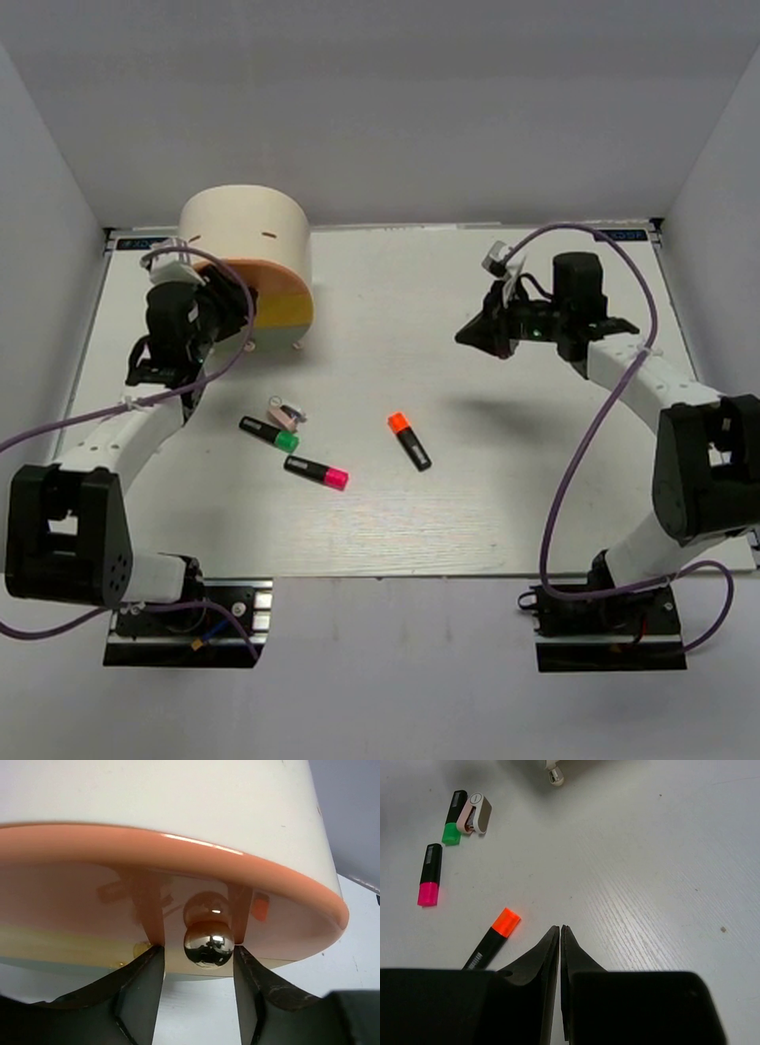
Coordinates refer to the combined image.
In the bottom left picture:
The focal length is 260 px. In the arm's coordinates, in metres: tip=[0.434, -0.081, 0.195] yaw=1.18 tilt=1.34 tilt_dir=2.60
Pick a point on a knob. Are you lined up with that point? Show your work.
Knob: pixel (209, 943)
Going straight down, the gripper lands at: (197, 950)
Error right in the image ~ -0.011 m, ignoring height (the point only appears right of the landing spot because of the viewpoint)
Error up in the image ~ -0.007 m, ignoring height (the point only appears above the landing spot because of the viewpoint)
Image right, in the arm's axes = (cos(yaw), sin(yaw)) = (cos(1.18), sin(1.18)) = (0.381, 0.925)
Image up, in the arm's axes = (-sin(yaw), cos(yaw)) = (-0.925, 0.381)
Move = error right * image right + error up * image up = -0.011 * (0.381, 0.925) + (-0.007) * (-0.925, 0.381) = (0.002, -0.013) m
Target = tip + move = (0.434, -0.081) + (0.002, -0.013) = (0.436, -0.094) m
Distance to move = sqrt(0.002**2 + (-0.013)**2) = 0.013 m
Lined up (within 0.02 m)? 0.013 < 0.02, so yes
